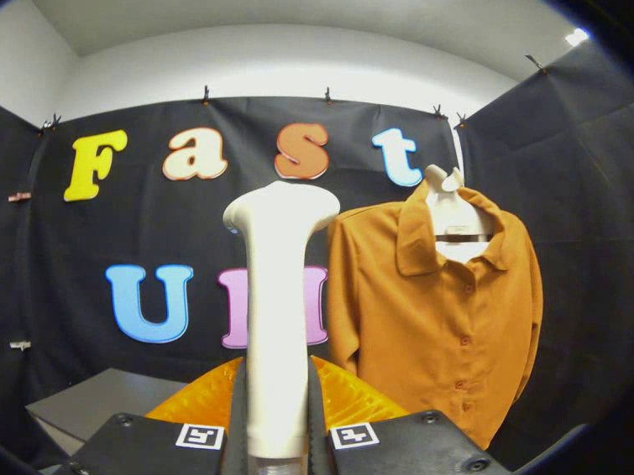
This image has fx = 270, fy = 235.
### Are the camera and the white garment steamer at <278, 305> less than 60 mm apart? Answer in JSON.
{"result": false}

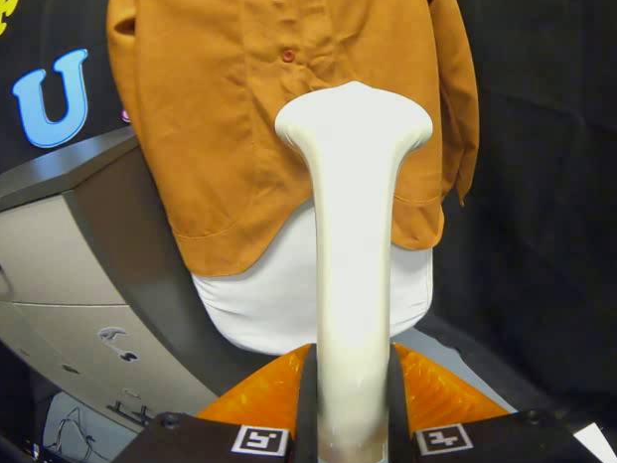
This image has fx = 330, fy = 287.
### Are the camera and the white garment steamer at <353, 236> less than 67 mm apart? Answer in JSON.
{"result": false}

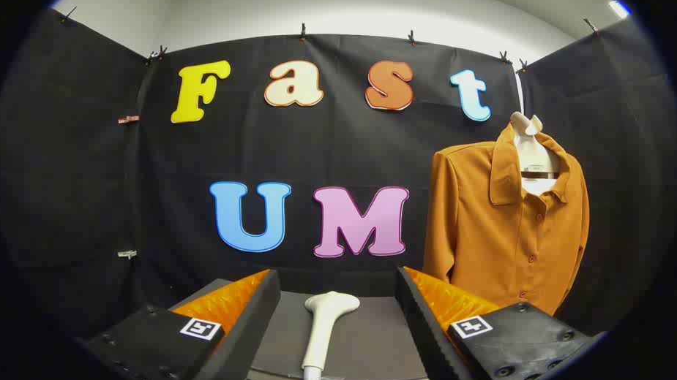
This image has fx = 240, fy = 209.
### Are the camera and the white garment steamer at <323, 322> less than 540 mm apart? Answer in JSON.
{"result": true}

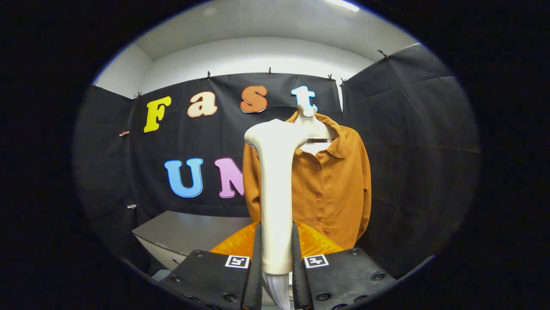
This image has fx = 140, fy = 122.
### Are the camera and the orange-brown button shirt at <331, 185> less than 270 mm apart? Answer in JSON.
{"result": false}

